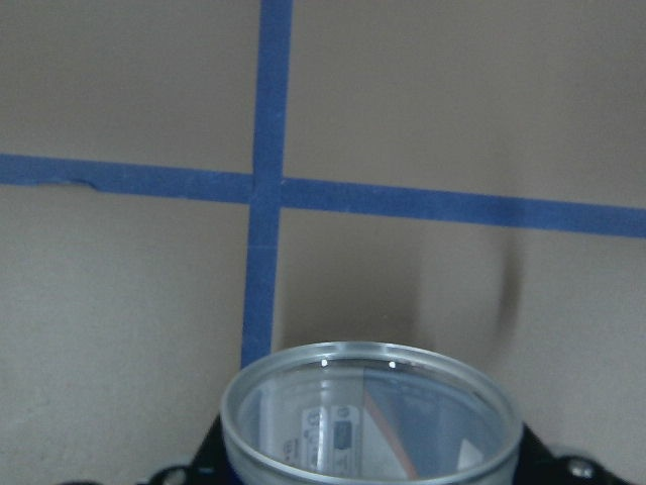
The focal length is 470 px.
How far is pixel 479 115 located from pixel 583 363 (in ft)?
0.314

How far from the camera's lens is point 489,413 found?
0.470 feet

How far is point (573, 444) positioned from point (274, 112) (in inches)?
6.30

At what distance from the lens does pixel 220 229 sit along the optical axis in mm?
160

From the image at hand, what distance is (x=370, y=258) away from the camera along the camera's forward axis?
0.533ft

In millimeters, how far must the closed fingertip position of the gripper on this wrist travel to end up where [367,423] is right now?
6

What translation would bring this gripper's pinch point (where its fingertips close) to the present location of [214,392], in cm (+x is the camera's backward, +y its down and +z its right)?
(-0.6, -0.5, -5.1)

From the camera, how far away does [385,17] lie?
15.1 cm

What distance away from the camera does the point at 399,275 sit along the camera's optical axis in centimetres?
16.3

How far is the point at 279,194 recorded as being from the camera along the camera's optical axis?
0.159 metres

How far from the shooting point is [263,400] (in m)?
0.159

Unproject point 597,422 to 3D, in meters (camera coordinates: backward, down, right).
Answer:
(-0.170, 0.065, 0.100)

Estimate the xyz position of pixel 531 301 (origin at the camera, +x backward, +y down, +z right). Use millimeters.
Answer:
(-165, 20, 73)

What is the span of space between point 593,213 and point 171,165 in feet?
0.476

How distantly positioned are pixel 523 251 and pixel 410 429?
0.073 m

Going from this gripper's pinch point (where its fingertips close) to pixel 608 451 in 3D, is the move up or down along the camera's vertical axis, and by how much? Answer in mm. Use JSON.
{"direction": "down", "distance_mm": 18}

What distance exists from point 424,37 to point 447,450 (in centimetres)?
13.6

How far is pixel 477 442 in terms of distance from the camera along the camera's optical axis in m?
0.150

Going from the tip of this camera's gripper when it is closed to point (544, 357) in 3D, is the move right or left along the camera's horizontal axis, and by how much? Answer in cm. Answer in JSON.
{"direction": "right", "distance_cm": 6.7}

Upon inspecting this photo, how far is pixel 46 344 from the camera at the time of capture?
0.538 ft

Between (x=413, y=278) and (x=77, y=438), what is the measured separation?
0.133 m

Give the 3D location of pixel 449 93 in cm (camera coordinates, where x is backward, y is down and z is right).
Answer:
(-15.6, -5.0, 4.2)
